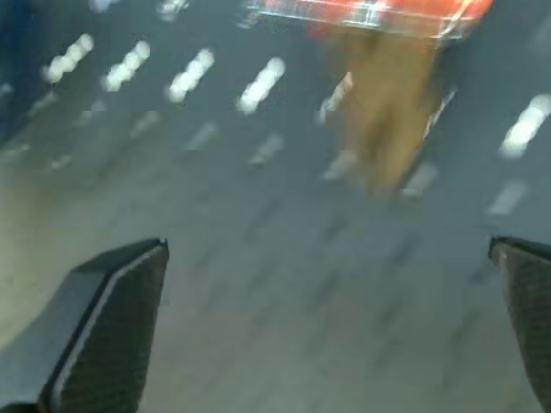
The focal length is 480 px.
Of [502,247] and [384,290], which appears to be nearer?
[502,247]

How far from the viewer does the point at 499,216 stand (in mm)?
137

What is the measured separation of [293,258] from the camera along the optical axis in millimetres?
170

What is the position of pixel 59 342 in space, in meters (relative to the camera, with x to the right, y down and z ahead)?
(-0.029, 0.018, 0.064)

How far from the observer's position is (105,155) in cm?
18.5

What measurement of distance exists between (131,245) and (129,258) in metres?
0.012

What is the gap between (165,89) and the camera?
6.42 inches

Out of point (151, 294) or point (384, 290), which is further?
point (384, 290)

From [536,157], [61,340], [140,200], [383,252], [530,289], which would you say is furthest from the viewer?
[140,200]

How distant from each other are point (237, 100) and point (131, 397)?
0.328 feet

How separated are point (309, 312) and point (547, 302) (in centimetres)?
10.4

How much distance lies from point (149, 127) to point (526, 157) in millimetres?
122

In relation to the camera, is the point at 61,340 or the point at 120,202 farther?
the point at 120,202

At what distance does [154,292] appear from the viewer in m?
0.095

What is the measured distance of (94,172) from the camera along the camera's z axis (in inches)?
7.49

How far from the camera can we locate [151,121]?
0.558 ft

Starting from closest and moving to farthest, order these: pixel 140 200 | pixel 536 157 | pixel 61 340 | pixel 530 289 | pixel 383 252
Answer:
pixel 61 340
pixel 530 289
pixel 536 157
pixel 383 252
pixel 140 200

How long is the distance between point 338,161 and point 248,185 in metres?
0.034

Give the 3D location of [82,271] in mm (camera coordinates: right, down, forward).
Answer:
(-31, 11, 79)

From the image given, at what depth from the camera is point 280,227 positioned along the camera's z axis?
0.546ft

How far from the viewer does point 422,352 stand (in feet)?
0.539

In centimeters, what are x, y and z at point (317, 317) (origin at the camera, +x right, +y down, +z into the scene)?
(1.6, 4.1, 17.7)

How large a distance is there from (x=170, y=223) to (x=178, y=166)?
0.97 inches
